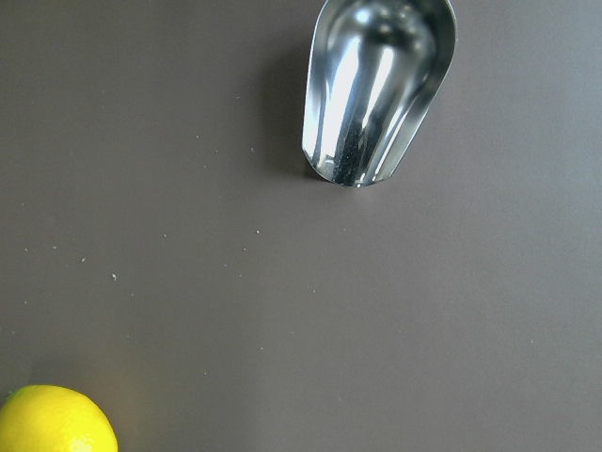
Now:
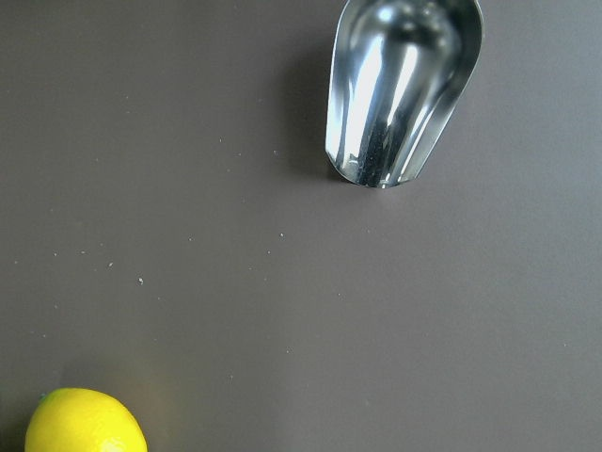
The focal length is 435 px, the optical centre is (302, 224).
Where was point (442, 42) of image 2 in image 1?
[417, 45]
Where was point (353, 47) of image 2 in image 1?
[330, 47]
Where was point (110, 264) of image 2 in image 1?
[83, 259]
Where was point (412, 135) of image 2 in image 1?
[387, 135]
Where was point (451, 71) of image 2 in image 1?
[426, 73]
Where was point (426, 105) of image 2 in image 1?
[401, 107]
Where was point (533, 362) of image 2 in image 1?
[502, 358]
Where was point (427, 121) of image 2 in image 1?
[402, 122]
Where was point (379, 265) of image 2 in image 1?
[354, 262]
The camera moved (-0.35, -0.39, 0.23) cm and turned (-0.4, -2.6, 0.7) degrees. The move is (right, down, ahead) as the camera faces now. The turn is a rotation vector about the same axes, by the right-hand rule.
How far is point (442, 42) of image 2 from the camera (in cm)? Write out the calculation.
Match in image 1: (417, 45)
Lens distortion: small
Without the rotation = (417, 45) rotated by (0.4, 2.6, -0.7) degrees = (436, 38)
Parallax in x = 436 - 442 = -6 px, too small to triangulate
Depth: about 30.8 cm
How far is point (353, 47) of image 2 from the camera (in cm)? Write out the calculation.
Match in image 1: (330, 47)
Lens distortion: small
Without the rotation = (330, 47) rotated by (0.4, 2.6, -0.7) degrees = (348, 42)
Parallax in x = 348 - 353 = -5 px, too small to triangulate
Depth: about 31.4 cm
